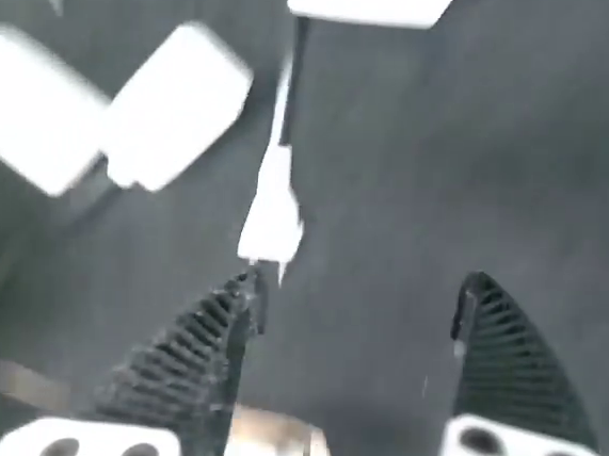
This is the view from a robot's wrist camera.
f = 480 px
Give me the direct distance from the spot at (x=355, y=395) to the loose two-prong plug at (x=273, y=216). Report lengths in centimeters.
I get 11.0 cm.

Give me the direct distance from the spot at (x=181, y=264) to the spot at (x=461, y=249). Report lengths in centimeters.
I get 12.4 cm.

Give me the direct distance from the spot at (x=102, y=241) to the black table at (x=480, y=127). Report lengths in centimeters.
I get 16.5 cm.

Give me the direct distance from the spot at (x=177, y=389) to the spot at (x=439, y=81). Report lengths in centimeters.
I get 14.3 cm.

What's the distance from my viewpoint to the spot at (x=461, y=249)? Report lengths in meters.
0.208 m from the camera.

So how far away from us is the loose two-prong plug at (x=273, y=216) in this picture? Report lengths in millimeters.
The camera is 202 mm from the loose two-prong plug at (x=273, y=216).

